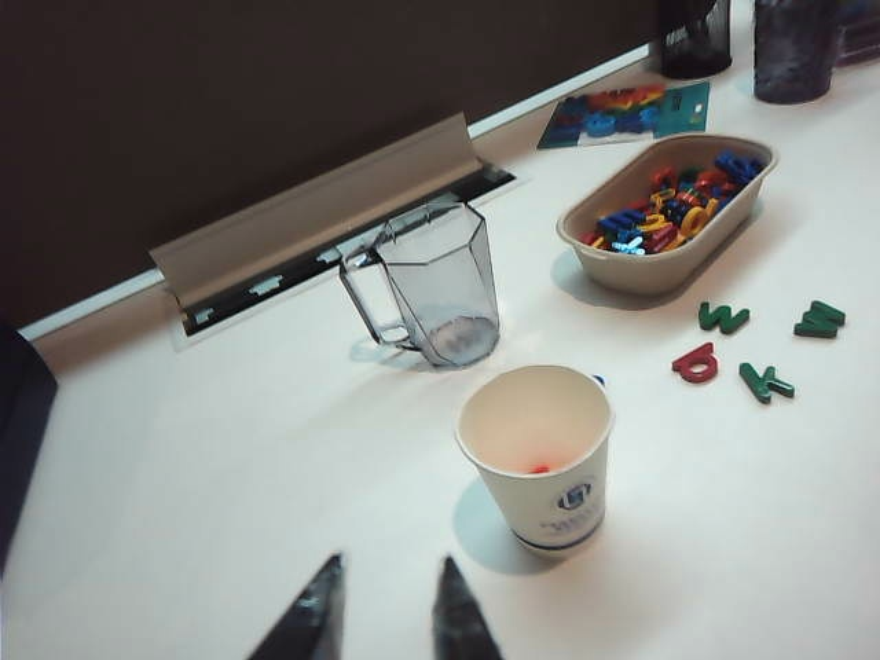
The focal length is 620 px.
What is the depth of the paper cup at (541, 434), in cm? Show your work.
True span ≈ 8.8 cm
Endpoints: (505, 375), (597, 523)
Apparent span = sqrt((597 - 505)^2 + (523 - 375)^2) = 174 px
Depth = focal length * true span / apparent span = 620 * 8.8 / 174 = 31.4 cm
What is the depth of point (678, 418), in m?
0.381
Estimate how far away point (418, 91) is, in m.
0.713
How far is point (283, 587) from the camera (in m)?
0.360
